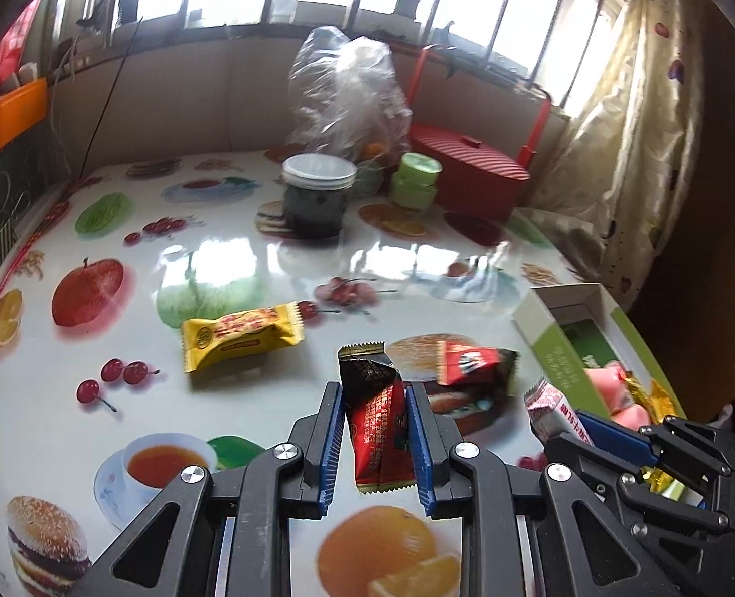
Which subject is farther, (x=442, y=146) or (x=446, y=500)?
(x=442, y=146)

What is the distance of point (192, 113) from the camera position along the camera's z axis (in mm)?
375

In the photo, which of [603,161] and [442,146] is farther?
[603,161]

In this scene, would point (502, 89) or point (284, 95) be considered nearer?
point (284, 95)

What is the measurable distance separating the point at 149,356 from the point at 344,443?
141mm

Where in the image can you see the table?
(224, 259)

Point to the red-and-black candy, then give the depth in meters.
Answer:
(377, 424), 0.102 meters

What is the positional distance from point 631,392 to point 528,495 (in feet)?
0.871

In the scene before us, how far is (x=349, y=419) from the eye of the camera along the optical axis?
10.7cm

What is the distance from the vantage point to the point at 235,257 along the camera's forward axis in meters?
0.250

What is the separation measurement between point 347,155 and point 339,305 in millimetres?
206

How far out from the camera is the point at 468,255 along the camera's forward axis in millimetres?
327

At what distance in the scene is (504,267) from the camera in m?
0.329

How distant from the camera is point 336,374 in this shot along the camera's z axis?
19.2cm

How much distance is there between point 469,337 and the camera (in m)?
0.240

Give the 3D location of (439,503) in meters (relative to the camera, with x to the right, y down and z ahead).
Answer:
(0.017, 0.049, 0.061)

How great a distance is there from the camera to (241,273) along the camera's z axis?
0.779ft

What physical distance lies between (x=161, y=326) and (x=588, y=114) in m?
0.917

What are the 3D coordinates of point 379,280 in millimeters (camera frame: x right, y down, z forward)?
(10, -16, 266)
